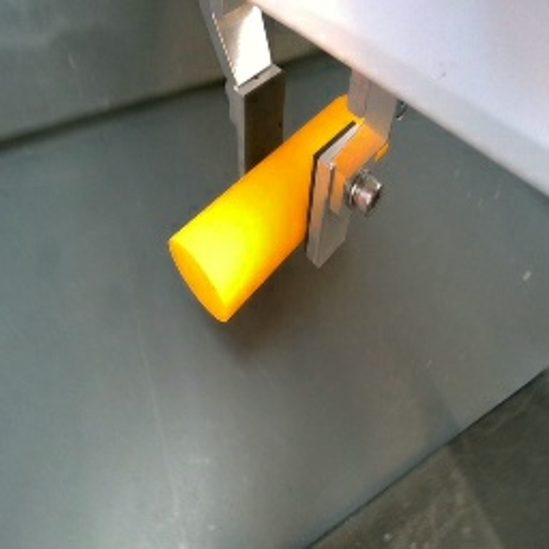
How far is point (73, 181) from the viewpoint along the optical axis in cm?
19.2

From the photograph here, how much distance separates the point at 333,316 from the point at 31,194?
0.174 meters

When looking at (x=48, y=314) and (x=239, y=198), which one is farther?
(x=48, y=314)

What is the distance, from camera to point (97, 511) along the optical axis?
0.122 m

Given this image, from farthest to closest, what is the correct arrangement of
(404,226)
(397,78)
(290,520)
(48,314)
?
(404,226) → (48,314) → (290,520) → (397,78)

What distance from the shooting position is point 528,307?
165 millimetres

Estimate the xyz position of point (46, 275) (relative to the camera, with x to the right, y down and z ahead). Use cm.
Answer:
(-11.0, -0.1, 16.5)

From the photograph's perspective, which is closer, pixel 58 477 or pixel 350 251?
pixel 58 477

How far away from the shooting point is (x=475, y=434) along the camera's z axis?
4.81 inches

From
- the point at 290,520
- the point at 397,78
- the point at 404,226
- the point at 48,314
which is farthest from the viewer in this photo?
the point at 404,226

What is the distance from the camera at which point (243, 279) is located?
12.6 cm

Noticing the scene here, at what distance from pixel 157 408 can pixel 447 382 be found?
12.5 centimetres

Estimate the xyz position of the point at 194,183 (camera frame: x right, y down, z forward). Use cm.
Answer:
(-4.3, -4.1, 19.4)

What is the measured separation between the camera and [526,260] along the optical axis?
0.582 feet

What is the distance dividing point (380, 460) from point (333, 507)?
0.078ft

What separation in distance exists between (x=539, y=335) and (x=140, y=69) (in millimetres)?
247

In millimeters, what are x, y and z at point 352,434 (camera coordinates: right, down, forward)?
(34, 48, 136)

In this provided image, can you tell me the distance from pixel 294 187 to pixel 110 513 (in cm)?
11.6

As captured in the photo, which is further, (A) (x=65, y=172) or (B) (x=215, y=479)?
(A) (x=65, y=172)

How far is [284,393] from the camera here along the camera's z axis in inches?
5.62

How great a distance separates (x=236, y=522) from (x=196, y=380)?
4.5cm

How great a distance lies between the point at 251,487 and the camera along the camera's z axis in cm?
12.7

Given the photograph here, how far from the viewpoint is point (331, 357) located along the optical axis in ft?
0.494
